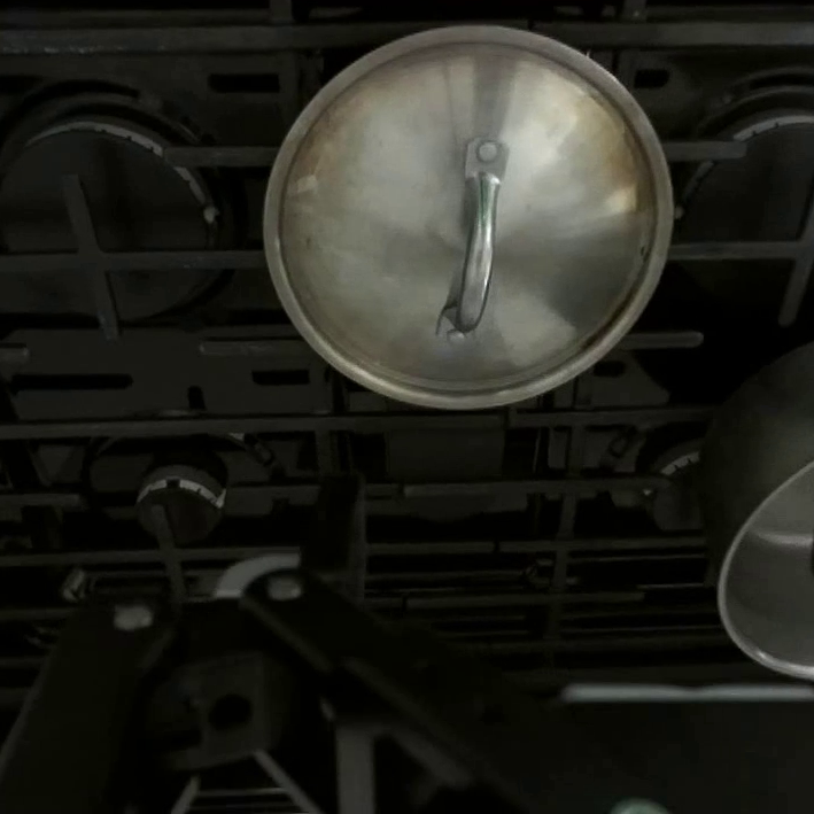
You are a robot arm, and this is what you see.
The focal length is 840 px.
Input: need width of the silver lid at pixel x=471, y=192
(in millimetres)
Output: 179 millimetres
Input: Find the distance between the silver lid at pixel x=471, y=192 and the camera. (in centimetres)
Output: 38.4 centimetres
